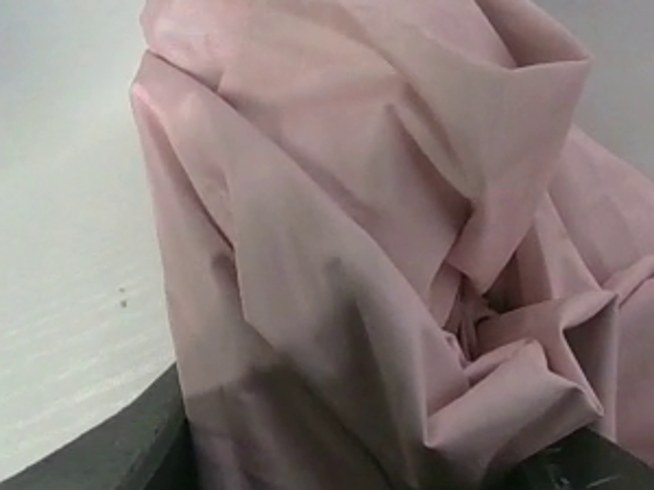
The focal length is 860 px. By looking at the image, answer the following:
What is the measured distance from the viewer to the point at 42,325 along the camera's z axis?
17.1 centimetres

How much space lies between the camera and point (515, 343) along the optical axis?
10.6 cm

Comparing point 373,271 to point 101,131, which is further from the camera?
point 101,131

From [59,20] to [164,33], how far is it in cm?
6.8

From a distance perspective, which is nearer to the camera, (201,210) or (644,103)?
(201,210)

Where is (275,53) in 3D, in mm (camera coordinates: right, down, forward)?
(-7, -26, 114)

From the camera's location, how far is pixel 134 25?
0.178 metres

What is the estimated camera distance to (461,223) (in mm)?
109

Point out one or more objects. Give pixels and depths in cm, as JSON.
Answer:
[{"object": "cloth", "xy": [365, 218], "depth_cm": 10.5}]

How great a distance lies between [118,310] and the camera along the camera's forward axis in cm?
17.0

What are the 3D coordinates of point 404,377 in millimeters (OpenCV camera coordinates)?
(9, 15, 95)

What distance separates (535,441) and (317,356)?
0.090 ft

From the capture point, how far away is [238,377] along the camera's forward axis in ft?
0.357

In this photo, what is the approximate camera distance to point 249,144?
10.8cm

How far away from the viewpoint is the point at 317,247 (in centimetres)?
10.1

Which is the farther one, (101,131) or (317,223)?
(101,131)

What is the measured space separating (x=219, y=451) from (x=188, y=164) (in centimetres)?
3.8

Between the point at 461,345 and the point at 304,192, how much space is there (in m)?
0.029
